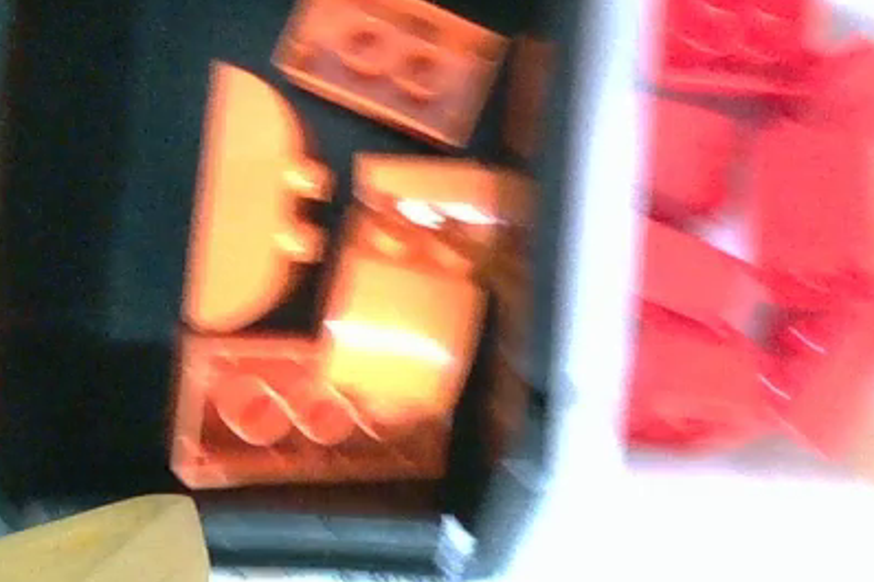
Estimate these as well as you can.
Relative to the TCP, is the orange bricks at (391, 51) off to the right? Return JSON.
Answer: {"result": false}
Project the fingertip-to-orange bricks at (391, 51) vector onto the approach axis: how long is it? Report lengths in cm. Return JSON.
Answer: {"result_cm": 14.9}
